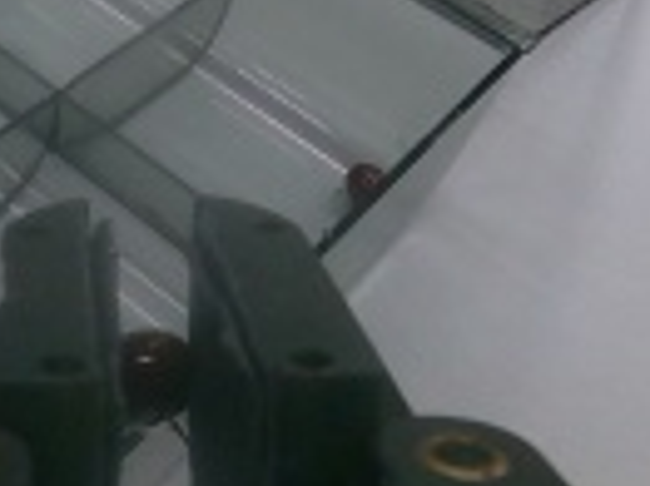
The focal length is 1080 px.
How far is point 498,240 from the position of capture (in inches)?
9.73

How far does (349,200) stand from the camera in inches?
9.35

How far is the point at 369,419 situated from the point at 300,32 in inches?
7.11

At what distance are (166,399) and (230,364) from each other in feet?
0.055

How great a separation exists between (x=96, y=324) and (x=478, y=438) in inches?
1.15

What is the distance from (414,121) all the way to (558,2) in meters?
0.076

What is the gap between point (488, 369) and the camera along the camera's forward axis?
22.4cm

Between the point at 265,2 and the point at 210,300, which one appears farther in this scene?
the point at 265,2

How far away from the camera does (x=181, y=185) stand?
21.8cm

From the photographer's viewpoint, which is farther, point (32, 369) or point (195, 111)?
point (195, 111)

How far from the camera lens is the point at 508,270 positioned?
24.2 centimetres

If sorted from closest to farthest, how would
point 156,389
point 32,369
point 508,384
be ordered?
1. point 32,369
2. point 156,389
3. point 508,384

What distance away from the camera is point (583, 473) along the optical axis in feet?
0.709

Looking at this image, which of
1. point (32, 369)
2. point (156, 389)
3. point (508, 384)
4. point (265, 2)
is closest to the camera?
point (32, 369)

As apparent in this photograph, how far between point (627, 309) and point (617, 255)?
15 mm

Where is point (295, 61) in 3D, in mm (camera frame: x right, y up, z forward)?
(-8, 42, 256)

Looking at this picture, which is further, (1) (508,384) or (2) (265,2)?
(2) (265,2)

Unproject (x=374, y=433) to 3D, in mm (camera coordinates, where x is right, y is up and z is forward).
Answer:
(3, -13, 77)

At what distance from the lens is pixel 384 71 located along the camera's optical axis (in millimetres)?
247

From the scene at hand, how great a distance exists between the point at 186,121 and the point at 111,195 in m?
0.032

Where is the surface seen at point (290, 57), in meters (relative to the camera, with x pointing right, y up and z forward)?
(-0.009, 0.043, 0.255)

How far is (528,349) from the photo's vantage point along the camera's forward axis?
0.756 ft

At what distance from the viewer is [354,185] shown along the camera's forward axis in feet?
0.779
